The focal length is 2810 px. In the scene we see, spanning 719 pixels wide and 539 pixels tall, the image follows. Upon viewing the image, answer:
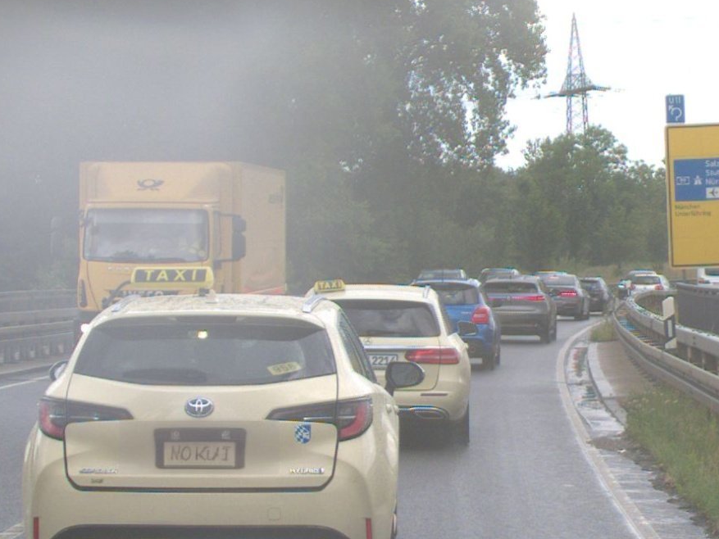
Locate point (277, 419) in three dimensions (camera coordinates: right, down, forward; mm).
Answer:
(-363, 662, 12434)

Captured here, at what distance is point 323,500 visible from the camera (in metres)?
12.4

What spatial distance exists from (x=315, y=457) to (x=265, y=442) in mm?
255

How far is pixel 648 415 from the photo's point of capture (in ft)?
100

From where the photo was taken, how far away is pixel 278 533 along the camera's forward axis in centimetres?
1236

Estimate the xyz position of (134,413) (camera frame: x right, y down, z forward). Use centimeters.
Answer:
(-99, 63, 1245)

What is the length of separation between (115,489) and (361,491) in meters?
1.09

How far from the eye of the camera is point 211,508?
12.3 meters

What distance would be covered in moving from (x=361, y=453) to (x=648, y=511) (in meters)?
6.40

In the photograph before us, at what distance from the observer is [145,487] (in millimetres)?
12420

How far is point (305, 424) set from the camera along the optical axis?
12.3 meters

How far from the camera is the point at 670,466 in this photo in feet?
74.8

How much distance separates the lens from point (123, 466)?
12.5 m

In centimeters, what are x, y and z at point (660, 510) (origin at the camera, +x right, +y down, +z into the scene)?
(202, 161, 1886)

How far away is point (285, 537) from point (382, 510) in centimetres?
46

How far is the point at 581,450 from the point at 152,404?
510 inches

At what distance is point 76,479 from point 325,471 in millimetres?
1111

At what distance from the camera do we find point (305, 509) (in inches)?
486

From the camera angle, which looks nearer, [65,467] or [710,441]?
[65,467]
